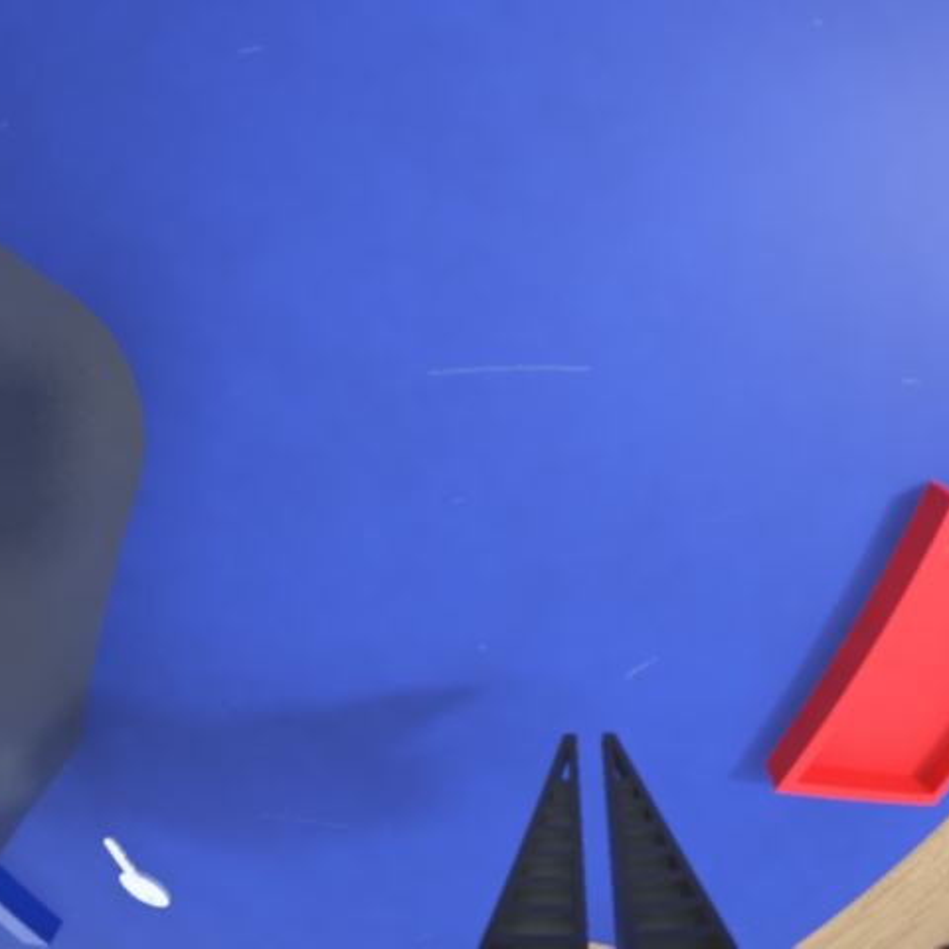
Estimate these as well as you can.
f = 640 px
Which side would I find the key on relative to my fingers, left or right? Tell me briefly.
Left, no doubt.
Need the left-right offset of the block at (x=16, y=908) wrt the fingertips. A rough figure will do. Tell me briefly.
339 mm to the left, roughly.
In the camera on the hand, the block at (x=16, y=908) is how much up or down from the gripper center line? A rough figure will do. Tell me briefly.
You need 237 mm down.
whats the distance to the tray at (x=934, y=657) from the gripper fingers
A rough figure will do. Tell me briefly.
Estimated at 114 mm.
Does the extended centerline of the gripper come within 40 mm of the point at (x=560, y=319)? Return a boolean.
false
